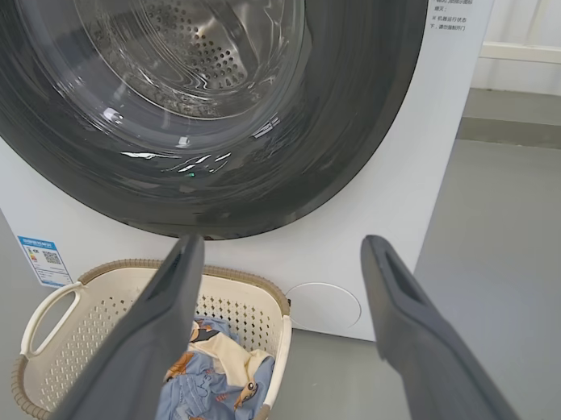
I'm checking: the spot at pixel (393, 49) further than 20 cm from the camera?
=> Yep.
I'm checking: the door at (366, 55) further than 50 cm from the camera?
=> Nope.
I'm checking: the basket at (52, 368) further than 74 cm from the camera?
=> Nope.
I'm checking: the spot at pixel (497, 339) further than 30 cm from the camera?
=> Yep.
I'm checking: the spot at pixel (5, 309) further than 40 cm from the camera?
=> Yep.
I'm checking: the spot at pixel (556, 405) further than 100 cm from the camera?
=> Nope.
